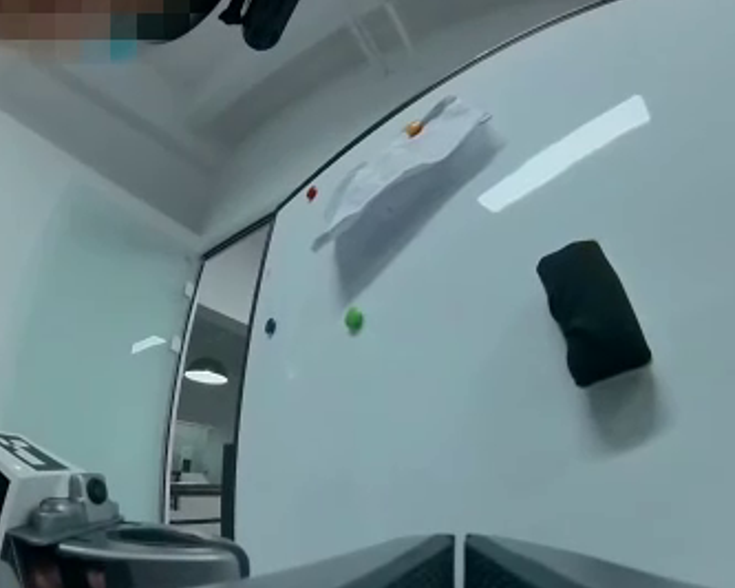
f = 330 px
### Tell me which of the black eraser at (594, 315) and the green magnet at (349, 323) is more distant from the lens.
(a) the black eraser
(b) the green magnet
b

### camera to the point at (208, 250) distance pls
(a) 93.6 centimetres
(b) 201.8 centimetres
b

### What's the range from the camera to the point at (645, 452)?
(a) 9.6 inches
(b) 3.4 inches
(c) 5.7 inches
c

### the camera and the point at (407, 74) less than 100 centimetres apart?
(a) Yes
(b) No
b

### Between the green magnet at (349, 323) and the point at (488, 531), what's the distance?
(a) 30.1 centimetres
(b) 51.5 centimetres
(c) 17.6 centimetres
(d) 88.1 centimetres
a

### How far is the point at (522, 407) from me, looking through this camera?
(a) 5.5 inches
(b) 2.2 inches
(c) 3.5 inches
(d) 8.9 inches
d

